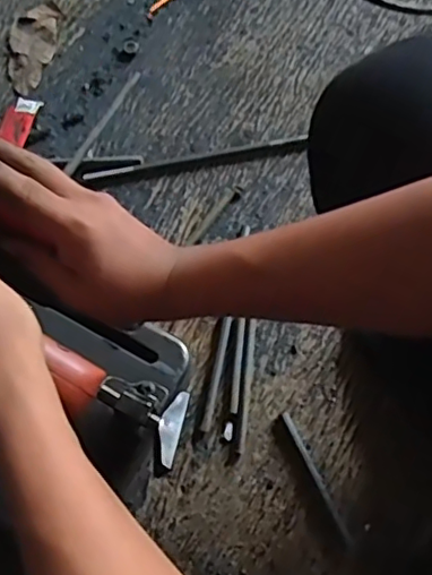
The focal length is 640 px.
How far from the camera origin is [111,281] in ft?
1.283

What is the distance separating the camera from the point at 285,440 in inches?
28.23

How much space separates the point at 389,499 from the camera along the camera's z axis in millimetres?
696

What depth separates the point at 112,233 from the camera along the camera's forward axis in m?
0.390

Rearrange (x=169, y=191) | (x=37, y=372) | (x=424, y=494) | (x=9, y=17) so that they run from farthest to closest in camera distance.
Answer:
(x=9, y=17) > (x=169, y=191) > (x=424, y=494) > (x=37, y=372)

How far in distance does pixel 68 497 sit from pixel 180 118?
666 millimetres

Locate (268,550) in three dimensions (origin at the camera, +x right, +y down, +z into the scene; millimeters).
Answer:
(56, 282, 682)

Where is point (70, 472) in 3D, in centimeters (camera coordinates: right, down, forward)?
(-6.1, 7.8, 26.3)

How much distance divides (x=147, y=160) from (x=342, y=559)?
522mm

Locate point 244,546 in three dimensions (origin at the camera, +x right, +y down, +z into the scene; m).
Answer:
(0.031, 0.277, 0.682)

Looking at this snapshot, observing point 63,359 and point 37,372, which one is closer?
point 37,372

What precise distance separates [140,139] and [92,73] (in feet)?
0.406

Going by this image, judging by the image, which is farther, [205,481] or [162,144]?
[162,144]

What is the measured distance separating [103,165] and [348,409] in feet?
1.383

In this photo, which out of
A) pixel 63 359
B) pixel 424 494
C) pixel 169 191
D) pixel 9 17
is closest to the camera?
pixel 63 359

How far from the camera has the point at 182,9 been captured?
2.948 ft

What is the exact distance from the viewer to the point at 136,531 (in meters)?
0.259

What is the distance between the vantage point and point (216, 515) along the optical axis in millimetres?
691

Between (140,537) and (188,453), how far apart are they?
0.462m

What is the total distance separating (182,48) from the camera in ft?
2.895

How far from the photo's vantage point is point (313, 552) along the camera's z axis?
684 mm

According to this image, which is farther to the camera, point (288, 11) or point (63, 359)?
point (288, 11)

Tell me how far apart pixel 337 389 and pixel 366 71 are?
417 mm
